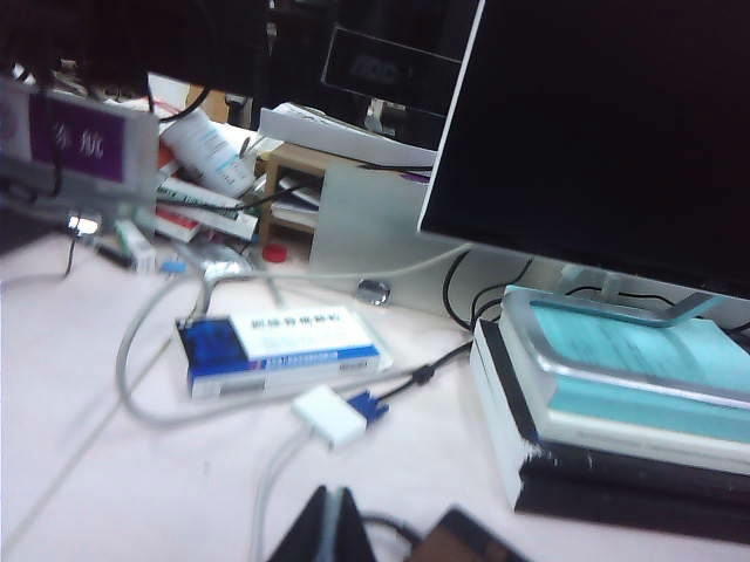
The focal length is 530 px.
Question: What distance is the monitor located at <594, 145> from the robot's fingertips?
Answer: 38.5 centimetres.

